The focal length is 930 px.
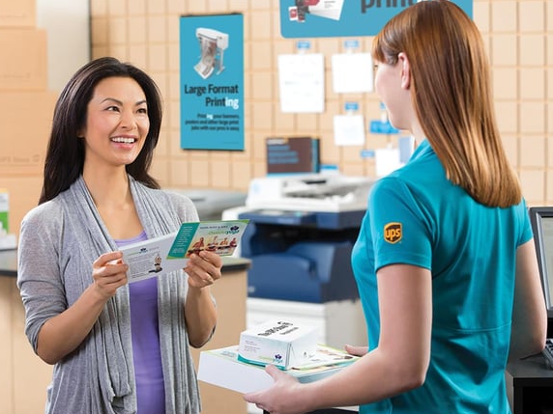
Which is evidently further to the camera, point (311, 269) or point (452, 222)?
point (311, 269)

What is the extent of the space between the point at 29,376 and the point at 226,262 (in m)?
0.91

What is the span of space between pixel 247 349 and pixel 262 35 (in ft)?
12.6

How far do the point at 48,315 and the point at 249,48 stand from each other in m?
3.67

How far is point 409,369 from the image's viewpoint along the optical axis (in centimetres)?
143

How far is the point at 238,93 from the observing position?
5567 mm

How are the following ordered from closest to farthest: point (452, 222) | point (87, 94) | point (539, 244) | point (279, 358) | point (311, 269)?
1. point (452, 222)
2. point (279, 358)
3. point (87, 94)
4. point (539, 244)
5. point (311, 269)

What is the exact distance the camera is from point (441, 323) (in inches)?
59.7

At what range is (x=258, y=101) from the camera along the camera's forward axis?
18.1ft

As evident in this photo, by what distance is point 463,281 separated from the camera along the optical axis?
151cm

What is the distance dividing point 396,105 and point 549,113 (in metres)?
3.45

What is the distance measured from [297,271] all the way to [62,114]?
2.47 metres

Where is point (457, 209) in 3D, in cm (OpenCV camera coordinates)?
(29, 0, 147)

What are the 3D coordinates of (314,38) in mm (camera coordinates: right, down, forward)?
(217, -960, 5265)

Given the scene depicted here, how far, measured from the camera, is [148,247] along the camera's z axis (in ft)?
6.36

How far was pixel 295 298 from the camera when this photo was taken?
456 cm

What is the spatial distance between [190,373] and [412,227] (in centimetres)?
98

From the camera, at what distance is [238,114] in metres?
5.57

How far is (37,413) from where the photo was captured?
147 inches

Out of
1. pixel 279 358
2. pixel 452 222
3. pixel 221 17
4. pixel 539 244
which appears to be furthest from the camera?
pixel 221 17

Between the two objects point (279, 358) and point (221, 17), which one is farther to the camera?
point (221, 17)

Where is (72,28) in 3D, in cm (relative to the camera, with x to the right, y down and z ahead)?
(-131, -115, 599)
